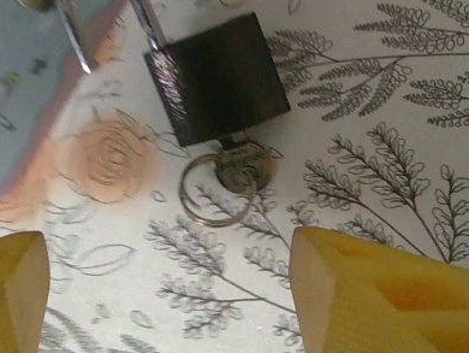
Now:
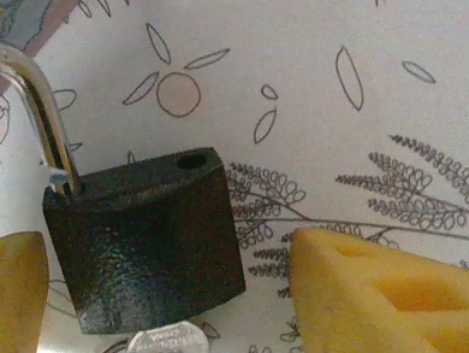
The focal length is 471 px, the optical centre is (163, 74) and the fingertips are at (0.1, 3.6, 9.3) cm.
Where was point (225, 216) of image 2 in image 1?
[266, 53]
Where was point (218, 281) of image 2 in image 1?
[268, 100]
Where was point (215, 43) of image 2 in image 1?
out of view
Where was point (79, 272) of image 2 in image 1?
[170, 101]
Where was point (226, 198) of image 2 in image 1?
[263, 39]
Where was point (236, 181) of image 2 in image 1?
[280, 43]
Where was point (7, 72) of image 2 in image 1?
out of view
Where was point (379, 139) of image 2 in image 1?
out of view
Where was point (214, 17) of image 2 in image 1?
out of view
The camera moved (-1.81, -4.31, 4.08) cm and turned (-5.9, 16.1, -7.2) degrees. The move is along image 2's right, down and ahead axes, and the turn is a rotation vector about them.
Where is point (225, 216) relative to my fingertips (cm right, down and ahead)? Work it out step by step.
Match in image 1: (266, 53)
Lens distortion: small
With the camera's turn undone = (266, 53) rotated by (5.9, -16.1, 7.2) degrees = (137, 9)
Disparity in y = 9 - 216 = -207 px
Pixels from centre = 9 - 74 = -65 px
Depth = (focal length × move down - pixels from centre × move ahead) / disparity = (471 × (-4.31) - (-65) × 4.08) / (-207) = (-2030.01 - (-265.2)) / (-207) = -1764.81 / (-207) = 8.5 cm
Right of the camera = (x - centre x) × depth / focal length = (225 - 163) × 8.5 / 471 = 1.1 cm
Down from the camera = (y - centre y) × depth / focal length = (216 - 74) × 8.5 / 471 = 2.6 cm
Offset = (right, down, depth) - fingertips = (1.1, 2.6, 8.5) - (0.1, 3.6, 9.3) = (1.0, -1.0, -0.8) cm
If I closed now, would that point be between the fingertips? maybe
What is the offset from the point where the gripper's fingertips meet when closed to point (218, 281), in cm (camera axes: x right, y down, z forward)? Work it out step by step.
Match in image 1: (268, 100)
Lens distortion: small
With the camera's turn undone = (268, 100) rotated by (5.9, -16.1, 7.2) degrees = (133, 56)
Disparity in y = 56 - 281 = -225 px
Pixels from centre = 56 - 74 = -18 px
Depth = (focal length × move down - pixels from centre × move ahead) / disparity = (471 × (-4.31) - (-18) × 4.08) / (-225) = (-2030.01 - (-73.44)) / (-225) = -1956.57 / (-225) = 8.7 cm
Right of the camera = (x - centre x) × depth / focal length = (218 - 163) × 8.7 / 471 = 1.0 cm
Down from the camera = (y - centre y) × depth / focal length = (281 - 74) × 8.7 / 471 = 3.8 cm
Offset = (right, down, depth) - fingertips = (1.0, 3.8, 8.7) - (0.1, 3.6, 9.3) = (0.9, 0.2, -0.6) cm
If I closed now, would that point be between the fingertips? yes
